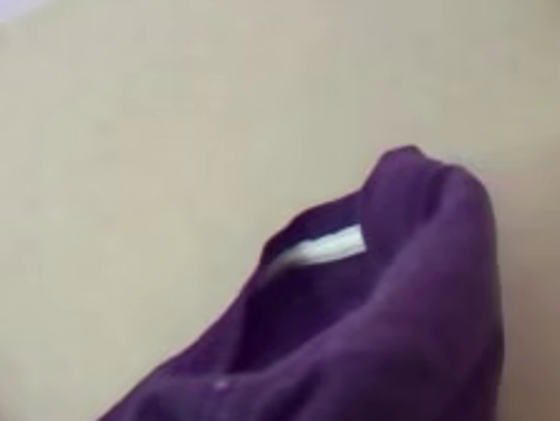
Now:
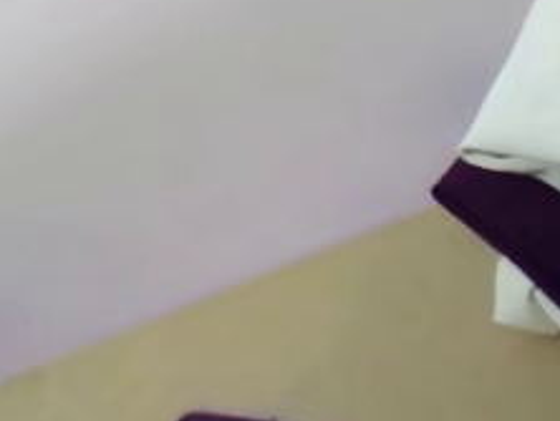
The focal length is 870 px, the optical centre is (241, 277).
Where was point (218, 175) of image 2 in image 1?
out of view
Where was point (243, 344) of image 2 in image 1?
out of view
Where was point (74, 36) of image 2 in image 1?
out of view
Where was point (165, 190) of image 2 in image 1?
out of view
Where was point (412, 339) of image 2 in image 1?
out of view
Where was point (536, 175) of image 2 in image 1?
out of view
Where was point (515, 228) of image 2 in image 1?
out of view
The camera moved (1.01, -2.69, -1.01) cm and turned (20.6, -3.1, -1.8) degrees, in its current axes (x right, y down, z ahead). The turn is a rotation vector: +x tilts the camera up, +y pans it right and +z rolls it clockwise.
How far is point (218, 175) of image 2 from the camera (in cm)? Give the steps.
Same point in image 1: out of view, so can't triangulate
Depth ≈ 56.1 cm
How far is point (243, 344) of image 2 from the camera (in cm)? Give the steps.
Same point in image 1: out of view, so can't triangulate
Depth ≈ 46.6 cm
